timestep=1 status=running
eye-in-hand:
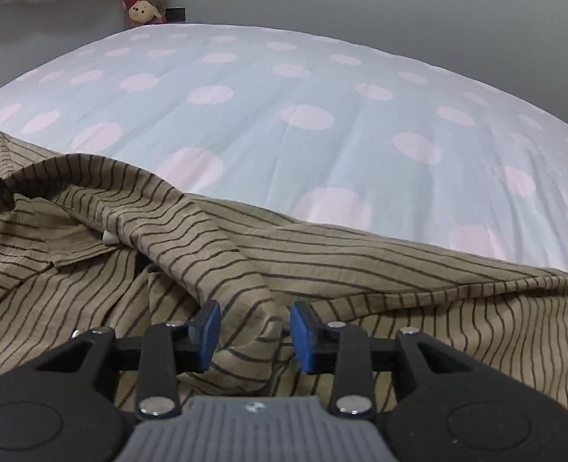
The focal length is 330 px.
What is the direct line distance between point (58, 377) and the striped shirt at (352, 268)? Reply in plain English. The real-world distance between point (58, 377) and the striped shirt at (352, 268) is approximately 19.7 centimetres.
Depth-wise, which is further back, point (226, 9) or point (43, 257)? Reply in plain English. Of point (226, 9) and point (43, 257), the one farther from the camera is point (226, 9).
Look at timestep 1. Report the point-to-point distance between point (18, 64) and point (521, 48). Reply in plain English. Going straight from point (18, 64) to point (521, 48) covers 224.3 centimetres.
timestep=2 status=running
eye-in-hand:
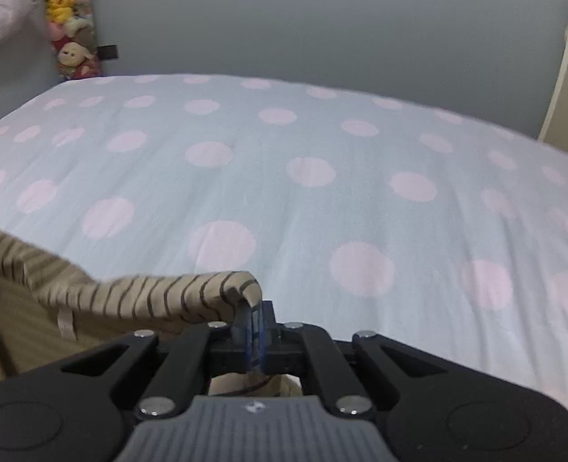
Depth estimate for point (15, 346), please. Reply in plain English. The estimated depth of point (15, 346) from the camera is 18.0 centimetres.
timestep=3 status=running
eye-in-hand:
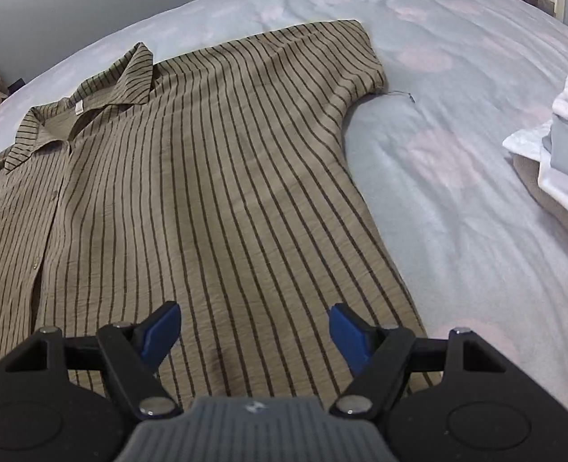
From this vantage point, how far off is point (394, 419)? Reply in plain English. Point (394, 419) is at a depth of 5.3 centimetres.
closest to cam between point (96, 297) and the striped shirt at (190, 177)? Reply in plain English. Of point (96, 297) and the striped shirt at (190, 177), nearest the camera position is point (96, 297).
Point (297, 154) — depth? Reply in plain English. The camera is separated from point (297, 154) by 28.1 centimetres.
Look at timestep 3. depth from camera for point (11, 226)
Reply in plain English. Along the camera's viewing axis, point (11, 226) is 32.1 centimetres out.
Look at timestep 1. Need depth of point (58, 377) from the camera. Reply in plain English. The picture puts point (58, 377) at a depth of 5.5 centimetres.
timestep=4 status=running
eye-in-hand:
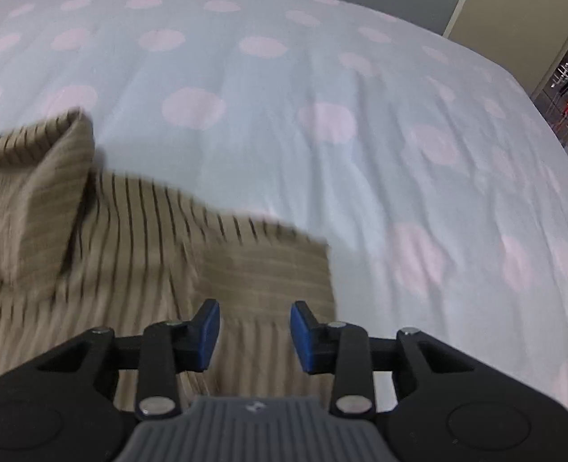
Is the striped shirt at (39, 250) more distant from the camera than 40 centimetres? no
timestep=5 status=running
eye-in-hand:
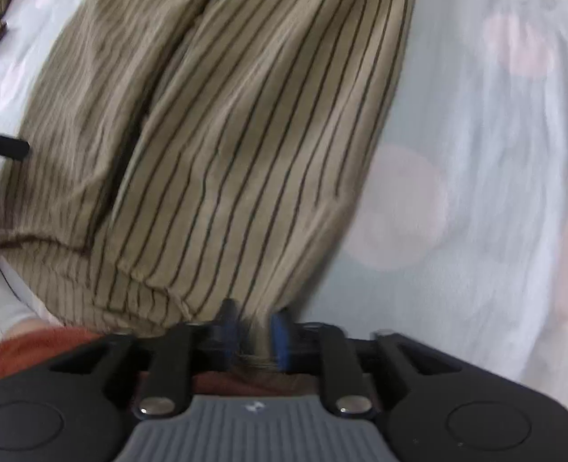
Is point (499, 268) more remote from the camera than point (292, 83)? no
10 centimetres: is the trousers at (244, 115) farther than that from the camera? yes
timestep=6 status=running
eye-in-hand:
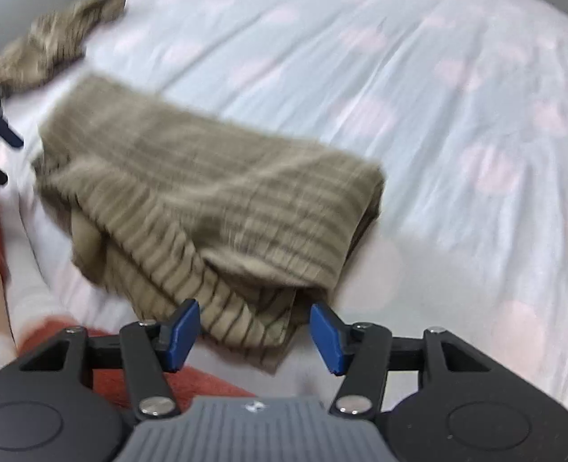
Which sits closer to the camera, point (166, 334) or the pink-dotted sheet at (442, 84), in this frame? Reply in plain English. Of point (166, 334) and the pink-dotted sheet at (442, 84), the one in front from the camera's view is point (166, 334).
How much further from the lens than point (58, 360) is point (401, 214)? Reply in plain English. The depth offset of point (401, 214) relative to point (58, 360) is 18.7 centimetres.
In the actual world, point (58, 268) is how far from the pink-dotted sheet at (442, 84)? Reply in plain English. The segment joining point (58, 268) and the pink-dotted sheet at (442, 84) has a length of 44.9 centimetres.
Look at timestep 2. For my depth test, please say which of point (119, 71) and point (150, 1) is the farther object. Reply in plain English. For point (119, 71) versus point (150, 1), the deeper object is point (119, 71).
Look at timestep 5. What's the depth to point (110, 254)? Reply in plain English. Seen from the camera, point (110, 254) lies at a depth of 19.0 centimetres.
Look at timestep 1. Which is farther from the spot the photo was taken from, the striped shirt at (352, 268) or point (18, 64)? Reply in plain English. From the camera's viewpoint, the farther of the striped shirt at (352, 268) and point (18, 64) is point (18, 64).
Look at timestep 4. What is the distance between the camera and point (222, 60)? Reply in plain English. The distance from the camera to point (222, 60) comes out to 39.3 centimetres.
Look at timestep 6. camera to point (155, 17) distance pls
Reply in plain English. Point (155, 17) lies at roughly 45.7 centimetres from the camera.
